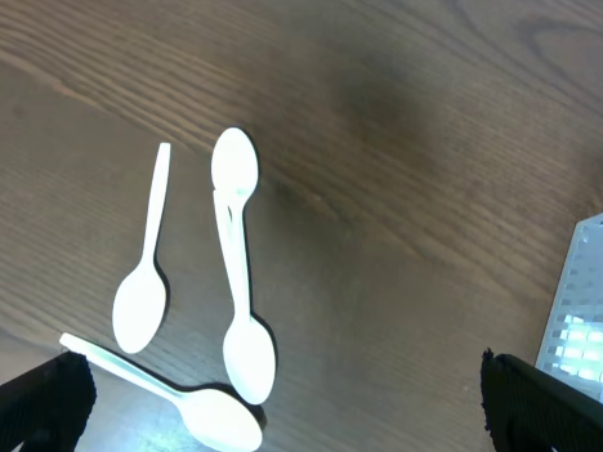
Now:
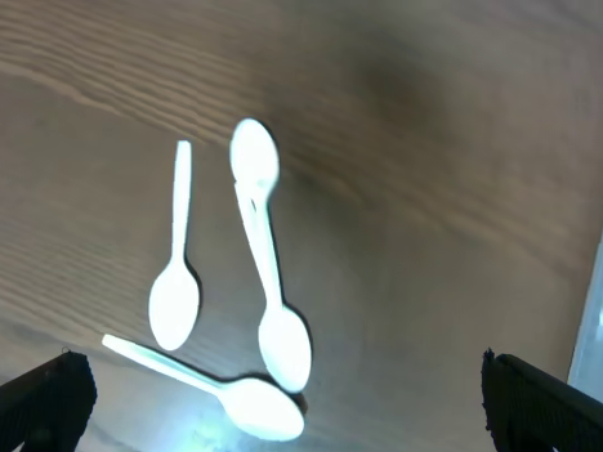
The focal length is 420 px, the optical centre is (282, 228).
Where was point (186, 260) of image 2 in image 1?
[156, 263]
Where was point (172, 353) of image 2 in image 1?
[132, 357]
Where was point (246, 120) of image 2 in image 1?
[231, 128]
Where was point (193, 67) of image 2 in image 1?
[181, 70]
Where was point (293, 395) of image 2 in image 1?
[253, 409]
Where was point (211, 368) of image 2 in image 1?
[172, 376]
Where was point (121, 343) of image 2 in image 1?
[80, 343]
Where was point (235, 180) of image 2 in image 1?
[214, 188]
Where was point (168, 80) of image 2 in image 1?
[154, 80]
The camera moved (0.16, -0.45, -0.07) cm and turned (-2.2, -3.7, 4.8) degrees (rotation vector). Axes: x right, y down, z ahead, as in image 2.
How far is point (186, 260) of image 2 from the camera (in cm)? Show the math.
Match in image 1: (156, 263)
Lens distortion: small
Corrected for the turn = (156, 263) rotated by (2.2, 3.7, -4.8) degrees = (188, 255)
Shift in y = 255 - 260 = -5 px, too small to triangulate
Estimated depth ≈ 34.1 cm
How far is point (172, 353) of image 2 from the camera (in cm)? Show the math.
Match in image 1: (132, 357)
Lens distortion: small
Corrected for the turn = (132, 357) rotated by (2.2, 3.7, -4.8) degrees = (174, 348)
Shift in y = 348 - 353 = -5 px, too small to triangulate
Estimated depth ≈ 33.0 cm
